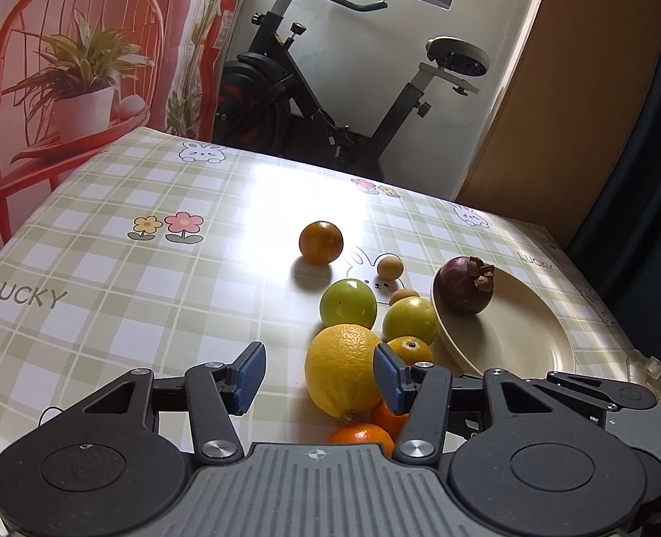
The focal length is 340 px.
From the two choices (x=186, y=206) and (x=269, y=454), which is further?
(x=186, y=206)

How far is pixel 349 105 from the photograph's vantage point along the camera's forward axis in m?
1.316

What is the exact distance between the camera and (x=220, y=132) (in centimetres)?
122.6

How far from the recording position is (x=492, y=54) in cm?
100.5

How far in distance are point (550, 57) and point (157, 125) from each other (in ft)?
3.075

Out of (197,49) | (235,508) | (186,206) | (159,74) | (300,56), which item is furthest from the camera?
(300,56)

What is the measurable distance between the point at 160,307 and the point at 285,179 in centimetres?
27.8

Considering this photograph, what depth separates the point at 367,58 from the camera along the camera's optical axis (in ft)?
3.873

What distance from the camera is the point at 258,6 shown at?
1133mm

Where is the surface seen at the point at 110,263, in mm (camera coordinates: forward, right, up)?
(252, -194, 5)

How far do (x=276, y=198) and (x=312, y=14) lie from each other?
3.986 ft

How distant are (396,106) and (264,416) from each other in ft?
3.360

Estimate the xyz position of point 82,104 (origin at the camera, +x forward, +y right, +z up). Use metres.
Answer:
(0.416, -0.431, 0.291)

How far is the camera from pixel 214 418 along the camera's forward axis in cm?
7.1

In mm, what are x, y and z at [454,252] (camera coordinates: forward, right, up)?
(439, 170, 22)

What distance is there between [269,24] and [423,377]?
127.2cm

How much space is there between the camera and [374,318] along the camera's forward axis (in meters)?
0.259

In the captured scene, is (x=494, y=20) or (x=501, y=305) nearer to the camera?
(x=501, y=305)

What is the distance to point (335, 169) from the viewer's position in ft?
3.741

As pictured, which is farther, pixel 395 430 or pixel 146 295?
pixel 146 295

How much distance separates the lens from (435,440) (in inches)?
2.48

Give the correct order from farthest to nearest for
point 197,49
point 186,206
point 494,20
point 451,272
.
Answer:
point 494,20 > point 197,49 > point 186,206 > point 451,272

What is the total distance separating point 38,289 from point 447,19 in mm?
1424
